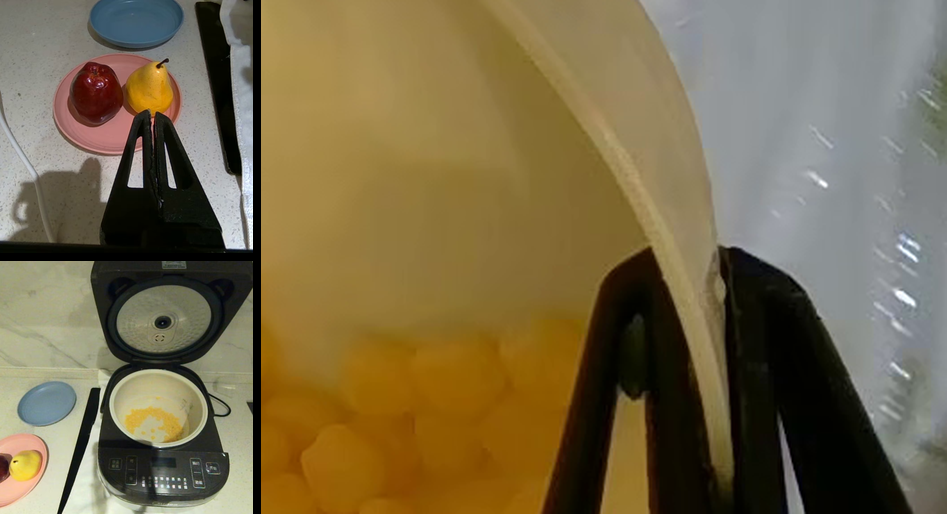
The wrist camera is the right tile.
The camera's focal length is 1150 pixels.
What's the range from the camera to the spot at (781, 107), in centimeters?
Approx. 37.5 centimeters.

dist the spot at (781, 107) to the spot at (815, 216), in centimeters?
Approx. 3.7 centimeters.

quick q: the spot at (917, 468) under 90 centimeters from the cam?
Yes.

